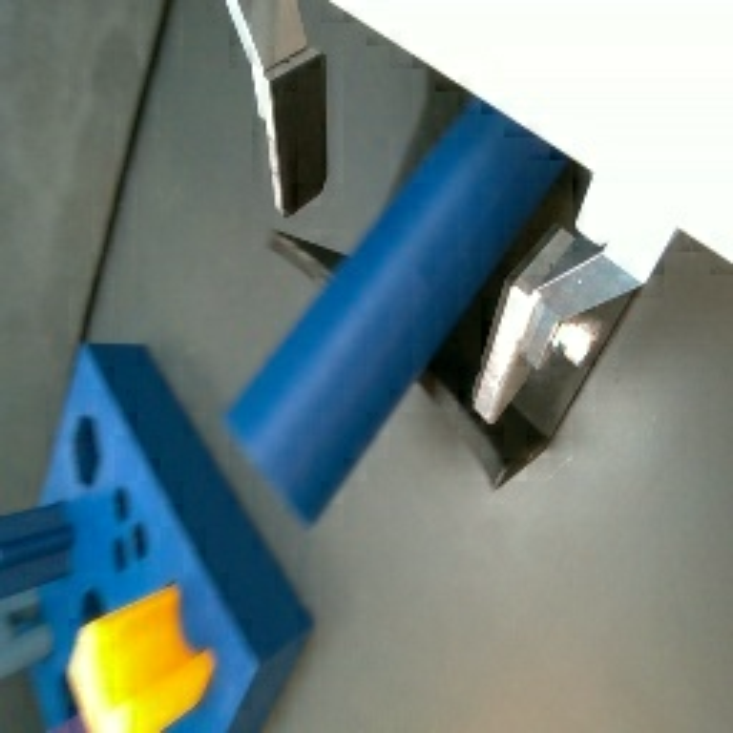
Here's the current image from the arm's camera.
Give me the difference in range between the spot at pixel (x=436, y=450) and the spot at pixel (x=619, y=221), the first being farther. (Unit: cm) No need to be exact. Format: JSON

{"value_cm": 14}

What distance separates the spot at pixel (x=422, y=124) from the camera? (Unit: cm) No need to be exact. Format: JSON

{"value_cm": 23}

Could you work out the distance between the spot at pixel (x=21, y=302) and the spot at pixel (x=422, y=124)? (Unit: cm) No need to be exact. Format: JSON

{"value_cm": 39}

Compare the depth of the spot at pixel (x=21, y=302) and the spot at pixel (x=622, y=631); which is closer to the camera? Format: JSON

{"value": "spot at pixel (x=622, y=631)"}

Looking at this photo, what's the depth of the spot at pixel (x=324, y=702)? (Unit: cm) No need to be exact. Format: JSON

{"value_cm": 27}

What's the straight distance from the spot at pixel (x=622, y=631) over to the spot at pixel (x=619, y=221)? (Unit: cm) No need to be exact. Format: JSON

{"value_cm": 15}

